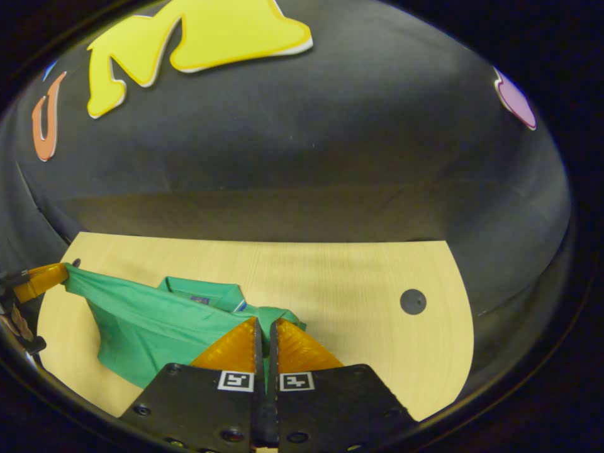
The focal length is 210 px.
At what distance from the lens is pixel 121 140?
0.557 feet

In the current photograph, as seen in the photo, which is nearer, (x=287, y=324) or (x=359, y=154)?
(x=287, y=324)

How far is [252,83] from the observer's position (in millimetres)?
141

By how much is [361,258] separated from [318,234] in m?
0.100

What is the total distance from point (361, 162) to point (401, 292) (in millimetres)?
259

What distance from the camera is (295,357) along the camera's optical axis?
0.273 feet

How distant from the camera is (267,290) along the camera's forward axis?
1.043 ft

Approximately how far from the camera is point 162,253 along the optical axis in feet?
1.187

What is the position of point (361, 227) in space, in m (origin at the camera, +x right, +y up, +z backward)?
(0.104, -0.001, -0.341)

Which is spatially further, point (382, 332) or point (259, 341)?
point (382, 332)

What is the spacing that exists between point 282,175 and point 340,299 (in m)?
0.233

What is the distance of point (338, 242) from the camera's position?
0.393 metres

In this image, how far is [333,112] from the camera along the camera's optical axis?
164 millimetres

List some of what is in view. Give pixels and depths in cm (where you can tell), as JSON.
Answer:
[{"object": "shirt", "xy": [148, 327]}, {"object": "counter", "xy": [343, 283], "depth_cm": 33.1}, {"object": "collar", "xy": [205, 291], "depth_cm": 30.1}]

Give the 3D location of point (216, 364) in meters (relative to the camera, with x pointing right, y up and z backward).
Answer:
(-0.037, -0.075, -0.067)

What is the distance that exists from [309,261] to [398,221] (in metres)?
0.181

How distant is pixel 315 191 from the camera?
0.856ft

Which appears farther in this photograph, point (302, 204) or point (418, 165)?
point (302, 204)
